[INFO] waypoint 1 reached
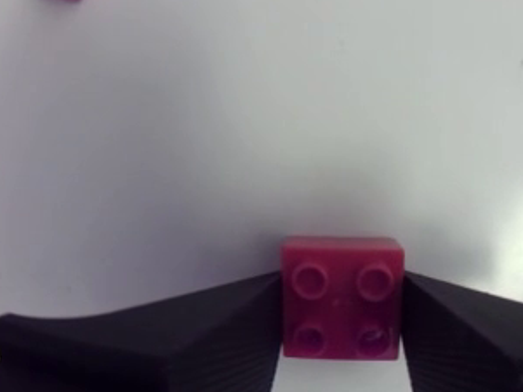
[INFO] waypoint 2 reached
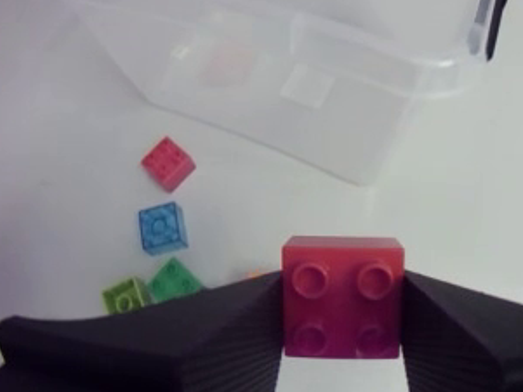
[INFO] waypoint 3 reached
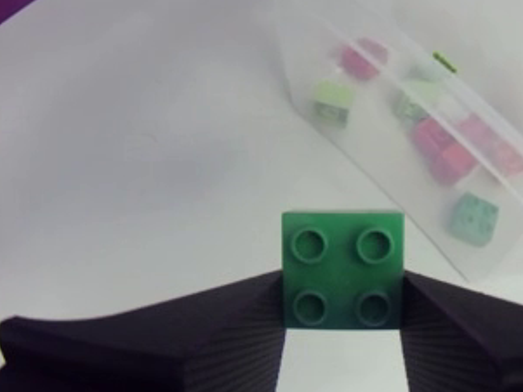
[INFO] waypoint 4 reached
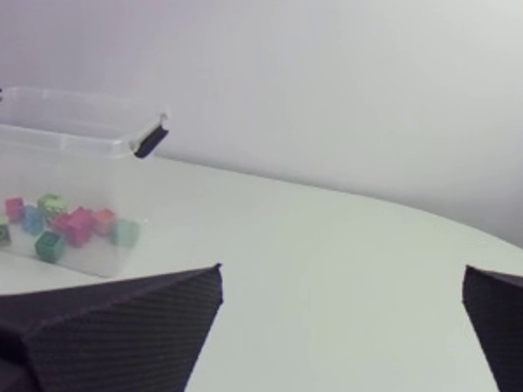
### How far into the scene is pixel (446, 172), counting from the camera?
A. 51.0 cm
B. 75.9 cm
B

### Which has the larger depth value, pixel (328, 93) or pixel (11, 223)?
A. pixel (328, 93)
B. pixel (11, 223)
A

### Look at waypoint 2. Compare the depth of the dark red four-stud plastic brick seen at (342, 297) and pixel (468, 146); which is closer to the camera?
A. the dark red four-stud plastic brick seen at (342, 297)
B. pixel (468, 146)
A

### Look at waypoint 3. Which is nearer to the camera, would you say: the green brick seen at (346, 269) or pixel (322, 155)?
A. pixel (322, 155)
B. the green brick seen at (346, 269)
B

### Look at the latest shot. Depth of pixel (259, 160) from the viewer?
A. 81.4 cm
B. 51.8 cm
A

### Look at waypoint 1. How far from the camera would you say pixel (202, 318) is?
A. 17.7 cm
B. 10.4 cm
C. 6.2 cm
C

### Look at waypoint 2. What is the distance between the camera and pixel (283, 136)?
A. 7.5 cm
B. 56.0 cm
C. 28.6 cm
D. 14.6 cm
C

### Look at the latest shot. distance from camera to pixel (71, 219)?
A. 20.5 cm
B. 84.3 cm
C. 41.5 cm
C

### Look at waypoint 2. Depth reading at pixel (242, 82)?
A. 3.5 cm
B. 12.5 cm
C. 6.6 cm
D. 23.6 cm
D

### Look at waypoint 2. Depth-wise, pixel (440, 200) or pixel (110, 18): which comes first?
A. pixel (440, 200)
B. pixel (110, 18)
B

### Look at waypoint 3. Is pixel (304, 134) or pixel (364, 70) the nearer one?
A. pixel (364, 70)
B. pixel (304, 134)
A

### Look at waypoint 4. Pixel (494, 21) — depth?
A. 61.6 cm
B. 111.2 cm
A

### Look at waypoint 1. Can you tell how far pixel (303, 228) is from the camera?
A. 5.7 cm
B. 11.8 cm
B

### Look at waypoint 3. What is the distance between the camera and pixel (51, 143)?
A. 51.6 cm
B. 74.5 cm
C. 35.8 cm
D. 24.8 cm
C

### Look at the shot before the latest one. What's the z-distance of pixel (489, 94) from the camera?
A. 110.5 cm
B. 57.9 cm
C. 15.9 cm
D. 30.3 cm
D

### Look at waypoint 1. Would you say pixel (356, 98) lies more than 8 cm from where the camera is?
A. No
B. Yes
B

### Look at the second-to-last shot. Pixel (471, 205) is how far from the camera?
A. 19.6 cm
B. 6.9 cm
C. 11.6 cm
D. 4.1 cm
A

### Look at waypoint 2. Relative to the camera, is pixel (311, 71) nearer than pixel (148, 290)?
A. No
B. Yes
B

